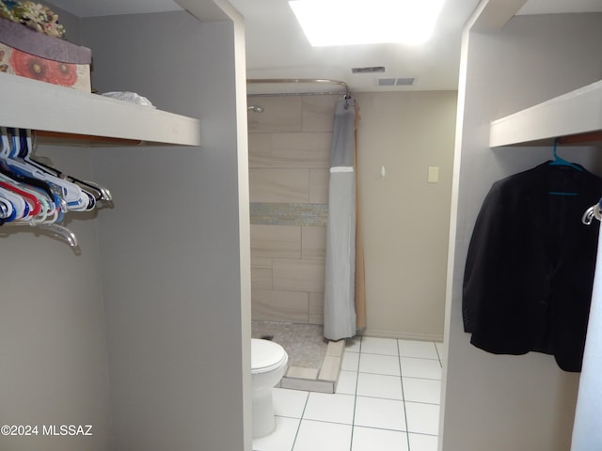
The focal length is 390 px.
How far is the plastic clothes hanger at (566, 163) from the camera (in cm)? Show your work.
Edge pixels: (556, 140), (551, 194)
Real size ≈ 19.5 cm
Apparent size = sqrt((556 - 551)^2 + (194 - 140)^2) = 54 px
Depth = focal length * real size / apparent size = 390 * 19.5 / 54 = 140.8 cm
